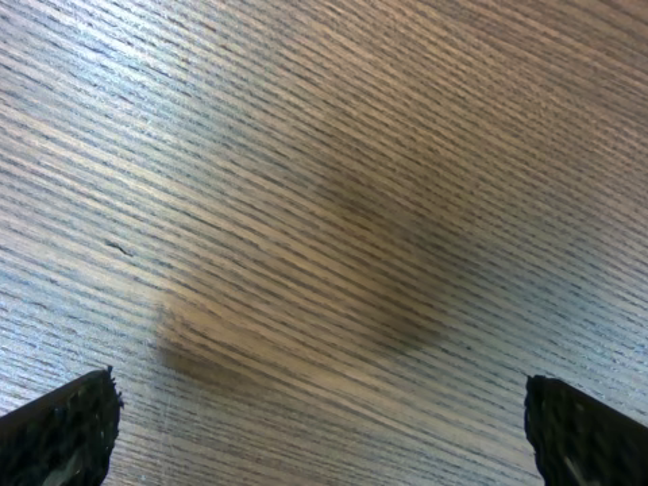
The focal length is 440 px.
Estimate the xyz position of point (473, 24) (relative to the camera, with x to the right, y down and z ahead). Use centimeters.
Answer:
(3.6, -5.3, 10.5)

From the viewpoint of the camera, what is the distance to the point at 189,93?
104 mm

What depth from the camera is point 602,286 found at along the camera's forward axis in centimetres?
11.8

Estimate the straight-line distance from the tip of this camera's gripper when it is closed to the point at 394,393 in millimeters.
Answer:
32

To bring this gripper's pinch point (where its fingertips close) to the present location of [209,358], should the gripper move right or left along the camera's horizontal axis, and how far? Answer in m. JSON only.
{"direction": "left", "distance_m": 0.030}

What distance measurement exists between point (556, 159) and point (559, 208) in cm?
1.3

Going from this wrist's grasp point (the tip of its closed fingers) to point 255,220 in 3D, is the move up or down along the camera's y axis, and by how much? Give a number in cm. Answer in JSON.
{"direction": "up", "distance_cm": 4.0}

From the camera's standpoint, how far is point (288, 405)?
0.118 m

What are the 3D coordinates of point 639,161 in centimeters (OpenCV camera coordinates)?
(8.3, -2.1, 11.3)

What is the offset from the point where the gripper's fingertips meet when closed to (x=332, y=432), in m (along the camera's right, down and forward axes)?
(0.002, 0.018, 0.025)

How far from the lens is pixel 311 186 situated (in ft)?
0.357

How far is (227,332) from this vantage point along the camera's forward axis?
0.114m

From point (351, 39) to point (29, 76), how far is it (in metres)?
0.075

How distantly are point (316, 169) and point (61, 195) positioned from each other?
0.062 m

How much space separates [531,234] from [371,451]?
74mm

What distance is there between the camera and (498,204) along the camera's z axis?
112mm

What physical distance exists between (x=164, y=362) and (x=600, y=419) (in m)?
0.098

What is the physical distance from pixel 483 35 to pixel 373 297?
7.0cm

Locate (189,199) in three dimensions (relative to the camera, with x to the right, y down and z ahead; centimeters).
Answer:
(-3.3, -1.1, 10.8)

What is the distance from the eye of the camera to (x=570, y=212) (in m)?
0.114

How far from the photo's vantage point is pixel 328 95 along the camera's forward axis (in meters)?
0.106

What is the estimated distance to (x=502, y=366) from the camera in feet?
0.393
